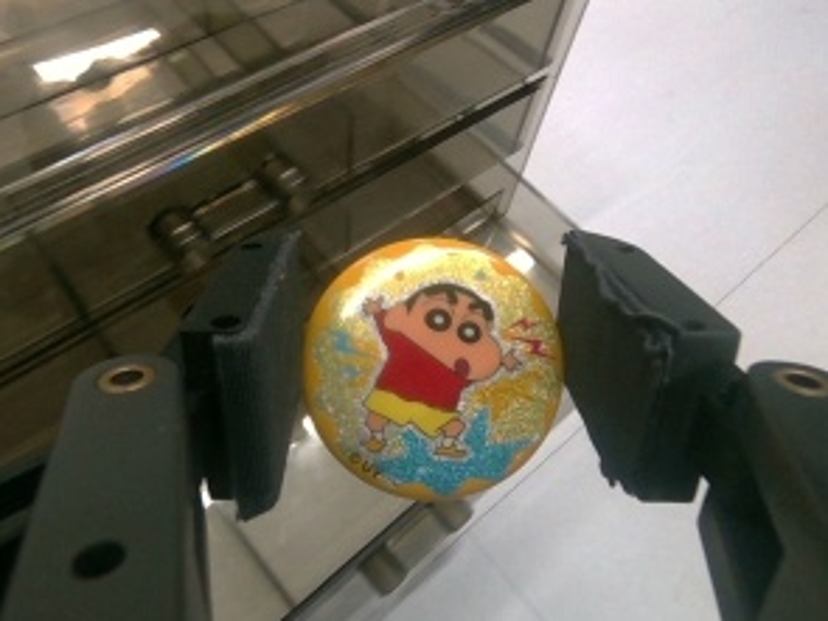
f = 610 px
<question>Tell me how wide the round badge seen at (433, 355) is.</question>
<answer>0.039m</answer>
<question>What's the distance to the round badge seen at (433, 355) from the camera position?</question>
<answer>0.091m</answer>
